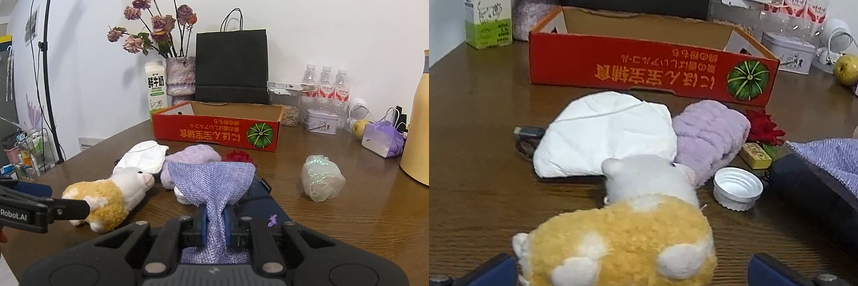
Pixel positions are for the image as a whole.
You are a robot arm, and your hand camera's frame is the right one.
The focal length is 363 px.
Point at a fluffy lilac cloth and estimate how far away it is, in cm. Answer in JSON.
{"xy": [709, 134], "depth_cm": 28.8}
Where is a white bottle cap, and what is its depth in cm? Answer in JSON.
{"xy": [737, 187], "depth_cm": 28.0}
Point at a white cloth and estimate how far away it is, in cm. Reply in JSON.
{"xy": [605, 140], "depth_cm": 28.3}
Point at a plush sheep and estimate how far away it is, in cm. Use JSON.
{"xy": [620, 256], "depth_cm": 16.7}
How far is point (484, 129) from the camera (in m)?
0.348
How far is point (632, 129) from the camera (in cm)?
28.5
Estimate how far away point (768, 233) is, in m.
0.259
